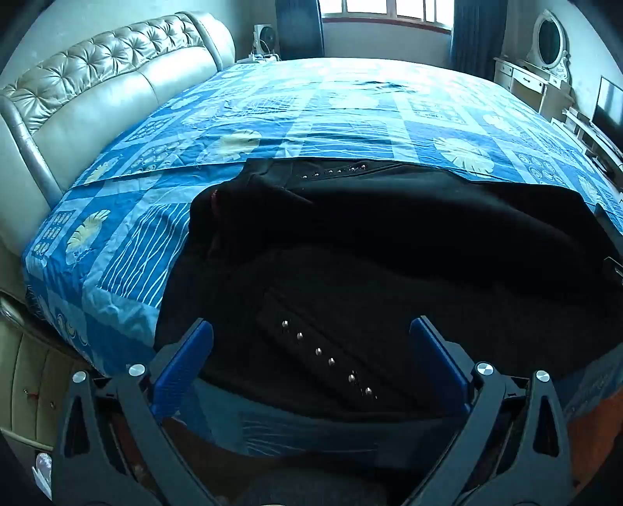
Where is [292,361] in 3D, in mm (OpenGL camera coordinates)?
(-13, -76, -155)

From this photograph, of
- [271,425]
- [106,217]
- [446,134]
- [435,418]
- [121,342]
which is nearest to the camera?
[435,418]

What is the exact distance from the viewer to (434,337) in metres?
0.092

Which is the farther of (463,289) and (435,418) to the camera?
(463,289)

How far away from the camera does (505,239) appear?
7.14 inches

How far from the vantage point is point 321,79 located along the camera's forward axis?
2.215 feet

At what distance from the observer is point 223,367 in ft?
0.511

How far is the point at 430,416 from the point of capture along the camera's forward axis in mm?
121

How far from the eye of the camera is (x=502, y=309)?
15.7cm

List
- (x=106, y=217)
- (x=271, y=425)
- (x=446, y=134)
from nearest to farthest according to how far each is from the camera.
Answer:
(x=271, y=425)
(x=106, y=217)
(x=446, y=134)

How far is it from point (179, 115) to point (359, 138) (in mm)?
646

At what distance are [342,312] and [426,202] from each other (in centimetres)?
12.4

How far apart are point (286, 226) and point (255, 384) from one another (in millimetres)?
138

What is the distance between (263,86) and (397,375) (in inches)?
35.25

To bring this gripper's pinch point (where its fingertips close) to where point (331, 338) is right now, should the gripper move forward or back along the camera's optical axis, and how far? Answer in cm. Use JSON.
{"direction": "forward", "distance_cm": 3.0}

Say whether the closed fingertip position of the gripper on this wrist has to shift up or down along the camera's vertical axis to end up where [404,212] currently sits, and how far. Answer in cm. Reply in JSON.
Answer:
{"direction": "up", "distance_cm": 7.0}

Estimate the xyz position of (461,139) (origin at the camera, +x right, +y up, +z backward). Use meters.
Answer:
(0.289, 0.216, -0.360)

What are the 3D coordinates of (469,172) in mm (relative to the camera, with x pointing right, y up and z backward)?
(236, 119, -289)

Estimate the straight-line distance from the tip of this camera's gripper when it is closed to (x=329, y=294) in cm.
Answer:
5.2

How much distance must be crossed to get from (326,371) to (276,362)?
0.035m

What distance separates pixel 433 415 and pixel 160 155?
61.1 cm

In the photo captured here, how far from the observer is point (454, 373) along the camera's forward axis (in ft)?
0.225

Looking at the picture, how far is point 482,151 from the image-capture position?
335 mm

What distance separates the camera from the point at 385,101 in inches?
19.30

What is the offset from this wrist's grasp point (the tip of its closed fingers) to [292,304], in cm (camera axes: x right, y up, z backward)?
(-1.4, -0.5, -4.7)

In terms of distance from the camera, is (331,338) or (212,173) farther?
(212,173)

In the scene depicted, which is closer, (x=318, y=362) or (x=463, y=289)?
(x=318, y=362)
